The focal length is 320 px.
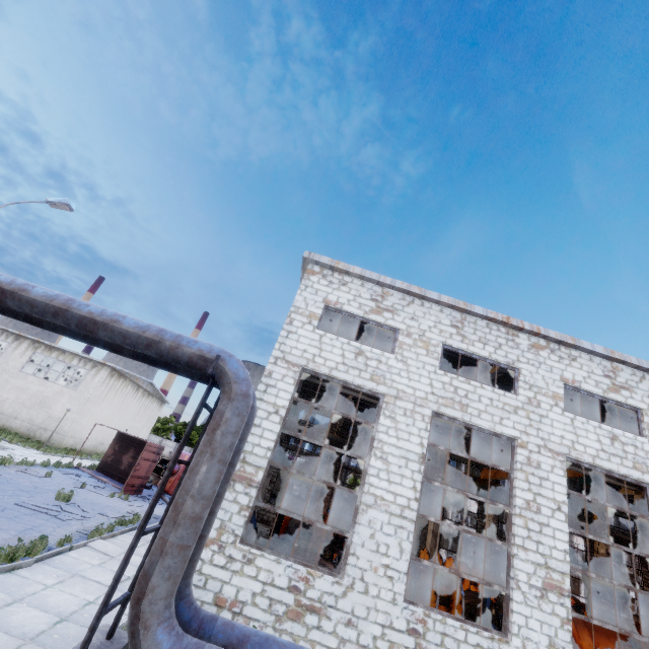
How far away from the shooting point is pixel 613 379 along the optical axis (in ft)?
39.1

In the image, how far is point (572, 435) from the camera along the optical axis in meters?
10.8

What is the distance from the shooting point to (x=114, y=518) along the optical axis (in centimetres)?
1407

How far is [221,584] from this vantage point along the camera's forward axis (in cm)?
809

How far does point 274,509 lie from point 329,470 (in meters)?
17.8

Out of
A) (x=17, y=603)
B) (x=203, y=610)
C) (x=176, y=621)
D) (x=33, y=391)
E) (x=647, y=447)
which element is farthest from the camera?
(x=33, y=391)

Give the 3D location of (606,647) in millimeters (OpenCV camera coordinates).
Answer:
(9458, 10816, 10867)

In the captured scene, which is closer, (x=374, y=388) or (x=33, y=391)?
(x=374, y=388)

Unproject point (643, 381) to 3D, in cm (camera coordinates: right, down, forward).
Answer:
(1182, 212, 1202)

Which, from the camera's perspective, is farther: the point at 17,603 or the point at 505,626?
the point at 505,626

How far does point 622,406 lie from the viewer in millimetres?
11602

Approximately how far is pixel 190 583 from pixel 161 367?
13.1 feet

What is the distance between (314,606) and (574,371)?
11.4 meters

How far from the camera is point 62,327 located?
701 centimetres

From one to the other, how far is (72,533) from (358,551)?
28.9 feet

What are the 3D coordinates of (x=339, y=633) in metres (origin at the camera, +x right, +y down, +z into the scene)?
(0.36, 7.56, 7.95)

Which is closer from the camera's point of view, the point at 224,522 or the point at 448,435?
the point at 224,522

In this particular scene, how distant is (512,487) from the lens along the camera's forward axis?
10.0 m

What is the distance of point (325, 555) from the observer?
62.0 feet

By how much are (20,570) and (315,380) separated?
8676 millimetres

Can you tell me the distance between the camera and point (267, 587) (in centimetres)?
816

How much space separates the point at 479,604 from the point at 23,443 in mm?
30223

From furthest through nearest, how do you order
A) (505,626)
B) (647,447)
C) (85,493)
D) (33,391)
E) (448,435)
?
1. (33,391)
2. (448,435)
3. (85,493)
4. (647,447)
5. (505,626)
